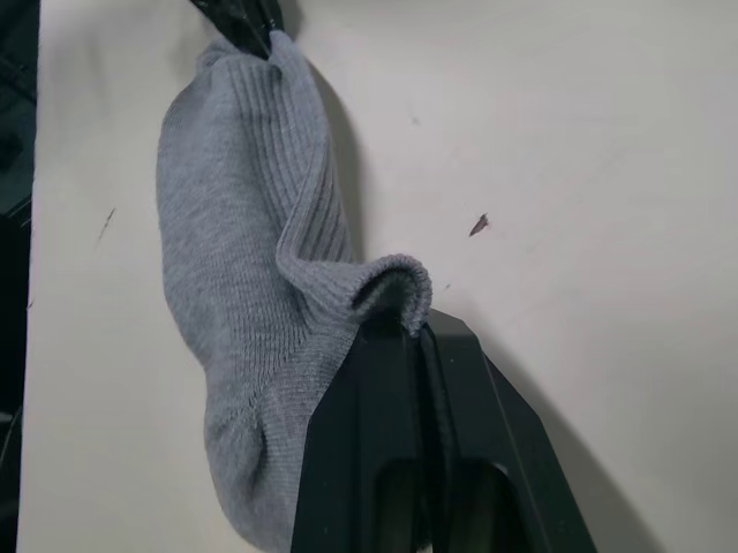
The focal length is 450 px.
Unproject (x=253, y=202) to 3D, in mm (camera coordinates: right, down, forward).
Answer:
(-34, -21, 130)

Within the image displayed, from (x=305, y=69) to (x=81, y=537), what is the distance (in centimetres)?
15.4

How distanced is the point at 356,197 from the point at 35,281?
0.461 ft

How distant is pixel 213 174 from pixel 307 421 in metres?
0.084

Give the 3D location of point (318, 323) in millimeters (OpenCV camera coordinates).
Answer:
(-12, 12, 105)

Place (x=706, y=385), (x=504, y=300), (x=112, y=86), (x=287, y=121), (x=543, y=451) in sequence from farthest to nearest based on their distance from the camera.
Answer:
(x=112, y=86) → (x=287, y=121) → (x=504, y=300) → (x=706, y=385) → (x=543, y=451)

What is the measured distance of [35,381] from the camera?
15.3 centimetres

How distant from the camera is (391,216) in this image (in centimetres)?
12.8

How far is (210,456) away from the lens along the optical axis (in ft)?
0.327

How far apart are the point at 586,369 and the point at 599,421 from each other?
0.034 ft

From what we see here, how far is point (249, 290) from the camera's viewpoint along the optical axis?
0.112 metres

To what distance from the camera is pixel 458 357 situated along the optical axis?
2.92 inches

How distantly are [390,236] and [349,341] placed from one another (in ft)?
0.125

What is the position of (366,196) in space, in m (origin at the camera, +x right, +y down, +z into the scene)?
(-0.001, -0.023, 0.134)

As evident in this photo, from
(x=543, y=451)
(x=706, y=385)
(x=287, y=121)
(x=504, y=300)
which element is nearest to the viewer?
(x=543, y=451)

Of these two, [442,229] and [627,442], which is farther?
[442,229]

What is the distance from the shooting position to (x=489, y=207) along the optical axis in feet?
0.387

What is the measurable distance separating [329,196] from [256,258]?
27 mm

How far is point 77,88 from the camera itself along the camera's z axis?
0.789ft

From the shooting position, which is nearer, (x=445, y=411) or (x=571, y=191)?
(x=445, y=411)

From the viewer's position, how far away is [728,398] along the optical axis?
0.082 metres

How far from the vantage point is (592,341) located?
9.5 cm

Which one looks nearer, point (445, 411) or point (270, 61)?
point (445, 411)
